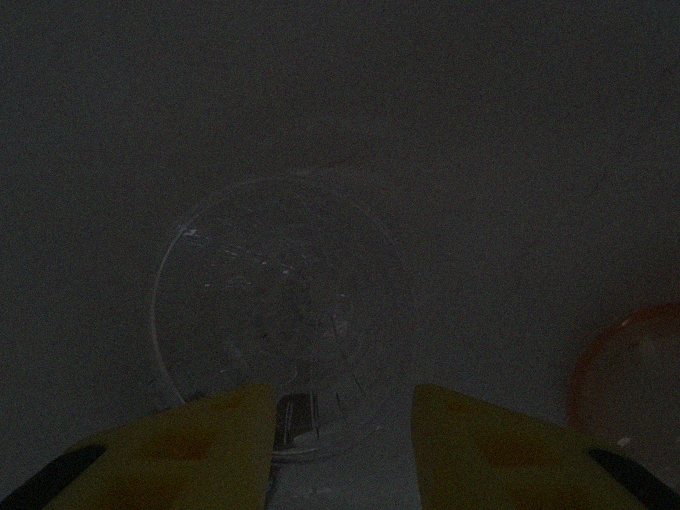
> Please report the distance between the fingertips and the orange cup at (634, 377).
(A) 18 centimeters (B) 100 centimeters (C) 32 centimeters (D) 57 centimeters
A
